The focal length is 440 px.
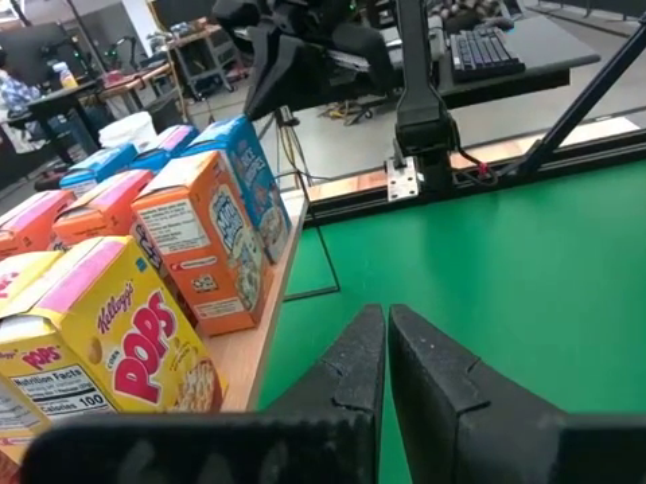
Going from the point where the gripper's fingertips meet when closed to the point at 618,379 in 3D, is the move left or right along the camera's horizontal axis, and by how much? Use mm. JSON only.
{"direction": "right", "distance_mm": 242}

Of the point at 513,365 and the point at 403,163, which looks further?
the point at 403,163

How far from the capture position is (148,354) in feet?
0.741

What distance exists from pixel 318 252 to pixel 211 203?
40.1 cm

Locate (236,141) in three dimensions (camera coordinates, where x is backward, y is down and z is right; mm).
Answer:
(-369, -84, -72)

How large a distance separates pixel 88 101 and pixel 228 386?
4.483 m

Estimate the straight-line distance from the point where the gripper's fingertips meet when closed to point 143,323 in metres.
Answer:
0.163

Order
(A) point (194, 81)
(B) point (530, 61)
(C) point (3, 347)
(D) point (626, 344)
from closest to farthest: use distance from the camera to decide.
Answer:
1. (C) point (3, 347)
2. (D) point (626, 344)
3. (B) point (530, 61)
4. (A) point (194, 81)

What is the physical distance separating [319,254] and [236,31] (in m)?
0.352

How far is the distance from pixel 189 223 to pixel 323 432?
0.872 feet

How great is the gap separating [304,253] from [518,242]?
0.321 meters

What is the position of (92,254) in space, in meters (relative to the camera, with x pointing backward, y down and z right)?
(-0.219, 0.006, -0.113)

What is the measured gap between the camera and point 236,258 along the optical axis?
1.064 feet

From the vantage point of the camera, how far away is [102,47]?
4.604 meters

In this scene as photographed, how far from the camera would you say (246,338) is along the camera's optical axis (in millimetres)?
329

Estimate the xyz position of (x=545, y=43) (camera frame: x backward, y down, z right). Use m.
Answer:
(-1.115, -0.523, 0.587)

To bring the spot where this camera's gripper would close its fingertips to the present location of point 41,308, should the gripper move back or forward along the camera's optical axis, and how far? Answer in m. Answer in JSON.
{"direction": "forward", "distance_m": 0.074}

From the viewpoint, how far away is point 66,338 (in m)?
0.181

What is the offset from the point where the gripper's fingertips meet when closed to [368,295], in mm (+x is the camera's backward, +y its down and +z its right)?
(-459, 49, 43)

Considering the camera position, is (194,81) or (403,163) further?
(194,81)

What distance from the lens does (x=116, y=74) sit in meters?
4.584

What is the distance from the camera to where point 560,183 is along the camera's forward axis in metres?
0.651

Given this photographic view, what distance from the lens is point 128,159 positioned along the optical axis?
1.425 ft

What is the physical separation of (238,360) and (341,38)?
0.263 metres

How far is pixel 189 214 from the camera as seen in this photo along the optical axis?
11.09 inches

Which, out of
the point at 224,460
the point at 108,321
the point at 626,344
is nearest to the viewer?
the point at 224,460

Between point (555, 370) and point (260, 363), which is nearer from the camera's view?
point (260, 363)
